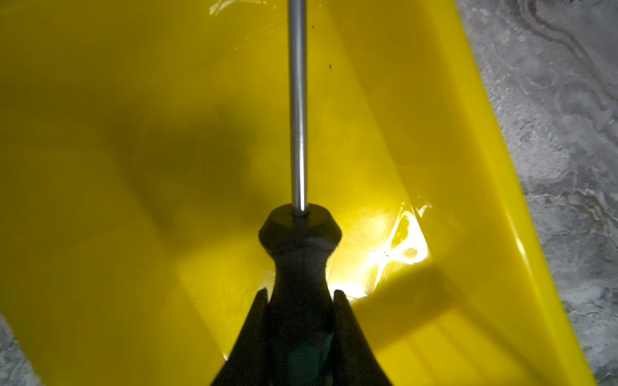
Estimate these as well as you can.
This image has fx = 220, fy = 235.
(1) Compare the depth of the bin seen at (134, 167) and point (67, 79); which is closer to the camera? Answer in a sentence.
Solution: Between the bin seen at (134, 167) and point (67, 79), the one closer to the camera is point (67, 79).
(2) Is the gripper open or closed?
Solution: The gripper is closed around a dark handle.
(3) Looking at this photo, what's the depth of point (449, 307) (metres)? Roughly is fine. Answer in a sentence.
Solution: From the viewpoint of this photo, point (449, 307) is 0.16 metres away.
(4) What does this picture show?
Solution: A gripper holds a screwdriver with a dark handle and metal shaft over a shiny yellow bin on a grey marble-patterned surface.
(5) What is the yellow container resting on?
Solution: A grey marbled surface
